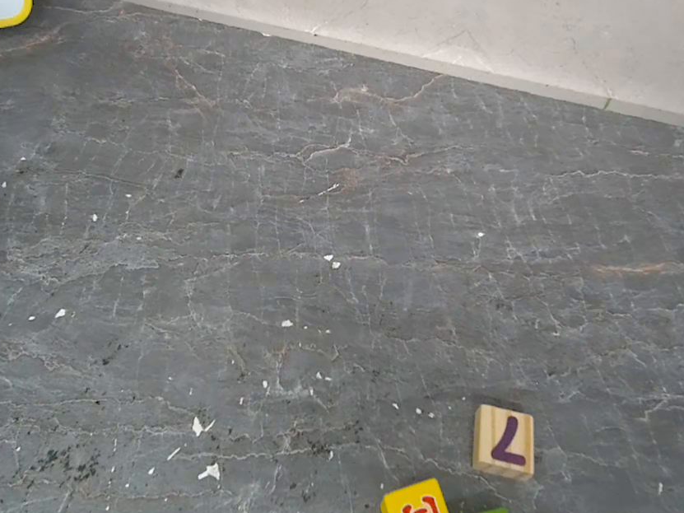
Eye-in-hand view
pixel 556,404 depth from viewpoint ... 33 centimetres
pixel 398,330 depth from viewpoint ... 35 centimetres
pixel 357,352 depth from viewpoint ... 34 centimetres
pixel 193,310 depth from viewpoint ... 35 centimetres
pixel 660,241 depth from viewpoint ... 40 centimetres
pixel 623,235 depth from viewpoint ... 40 centimetres
